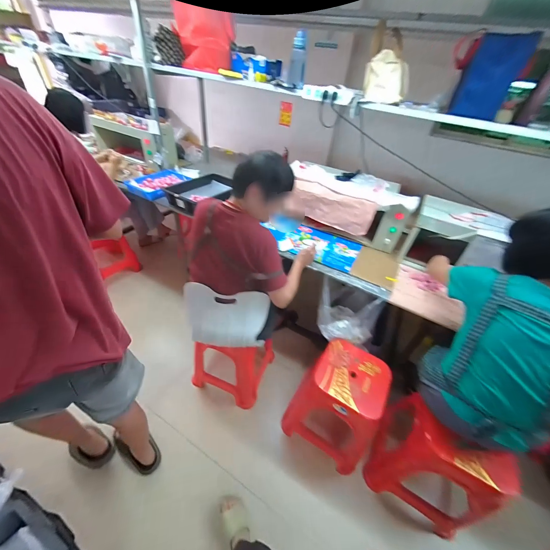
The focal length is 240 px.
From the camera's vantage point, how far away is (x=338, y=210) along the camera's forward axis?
4.237 feet

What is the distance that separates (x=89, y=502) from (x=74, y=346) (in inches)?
42.12

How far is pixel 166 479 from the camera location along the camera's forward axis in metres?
1.204

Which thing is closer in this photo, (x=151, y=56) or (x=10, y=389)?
(x=10, y=389)

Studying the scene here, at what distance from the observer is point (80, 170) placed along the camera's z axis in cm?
48.6

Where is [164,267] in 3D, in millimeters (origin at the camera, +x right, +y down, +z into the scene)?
(-1124, -73, 2459)

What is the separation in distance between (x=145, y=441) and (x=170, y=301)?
2.492ft

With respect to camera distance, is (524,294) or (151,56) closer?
(524,294)

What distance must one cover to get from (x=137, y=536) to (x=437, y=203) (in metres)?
2.157

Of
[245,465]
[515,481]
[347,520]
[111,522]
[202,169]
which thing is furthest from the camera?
[202,169]

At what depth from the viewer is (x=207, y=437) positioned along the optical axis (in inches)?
57.38

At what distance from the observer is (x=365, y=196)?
126.3 cm

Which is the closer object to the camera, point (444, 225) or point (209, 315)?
point (209, 315)

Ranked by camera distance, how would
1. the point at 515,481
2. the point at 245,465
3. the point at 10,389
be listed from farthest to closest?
the point at 245,465, the point at 515,481, the point at 10,389

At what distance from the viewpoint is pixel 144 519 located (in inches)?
43.92

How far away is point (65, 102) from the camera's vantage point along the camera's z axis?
4.475 ft

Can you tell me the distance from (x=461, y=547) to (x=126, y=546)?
142.0 centimetres

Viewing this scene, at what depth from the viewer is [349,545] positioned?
1.164 m

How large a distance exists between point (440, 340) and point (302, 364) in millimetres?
766

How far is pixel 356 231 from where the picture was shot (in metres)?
1.303

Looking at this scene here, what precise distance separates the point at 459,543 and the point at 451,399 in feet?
2.407

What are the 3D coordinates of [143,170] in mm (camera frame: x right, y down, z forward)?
(-1054, -839, 1940)

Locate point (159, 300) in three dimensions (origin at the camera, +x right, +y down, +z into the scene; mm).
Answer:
(-734, 163, 1541)
